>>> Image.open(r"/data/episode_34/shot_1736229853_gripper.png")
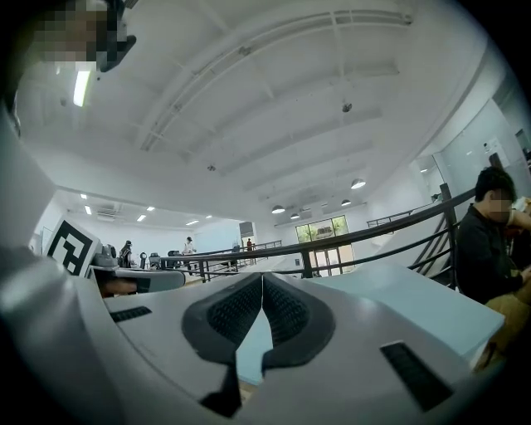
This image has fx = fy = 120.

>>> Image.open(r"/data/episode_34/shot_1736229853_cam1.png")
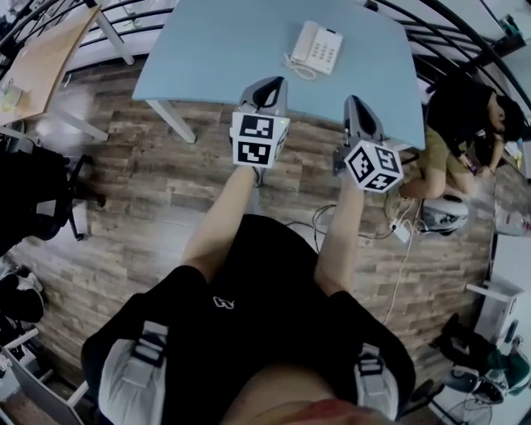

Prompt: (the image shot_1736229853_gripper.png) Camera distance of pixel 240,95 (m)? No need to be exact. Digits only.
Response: 1.9

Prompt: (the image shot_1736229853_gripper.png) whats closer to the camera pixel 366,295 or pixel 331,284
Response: pixel 366,295

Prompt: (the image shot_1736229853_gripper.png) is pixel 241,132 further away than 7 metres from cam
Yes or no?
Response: no

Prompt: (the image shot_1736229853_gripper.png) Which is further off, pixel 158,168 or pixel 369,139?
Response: pixel 369,139

